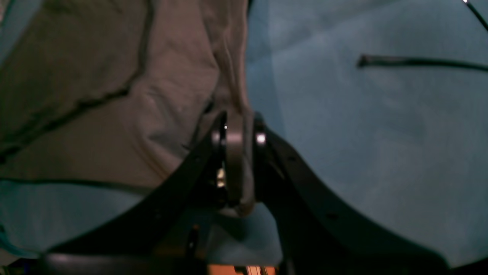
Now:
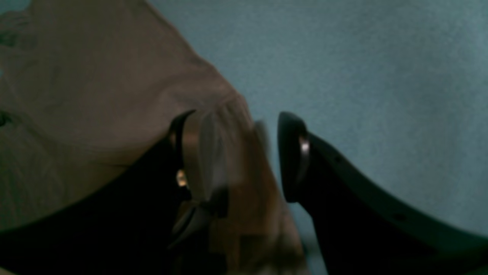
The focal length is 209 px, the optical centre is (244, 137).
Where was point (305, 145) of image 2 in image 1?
on the gripper
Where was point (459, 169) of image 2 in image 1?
out of view
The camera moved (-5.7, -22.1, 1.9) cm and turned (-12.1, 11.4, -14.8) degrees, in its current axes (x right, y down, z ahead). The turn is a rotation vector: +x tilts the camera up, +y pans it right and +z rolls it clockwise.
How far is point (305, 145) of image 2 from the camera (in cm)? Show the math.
Match in image 1: it moves with the camera, so can't triangulate
Estimated depth ≈ 8.3 cm
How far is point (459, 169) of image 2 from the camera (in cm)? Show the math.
Match in image 1: out of view, so can't triangulate
Estimated depth ≈ 11.3 cm
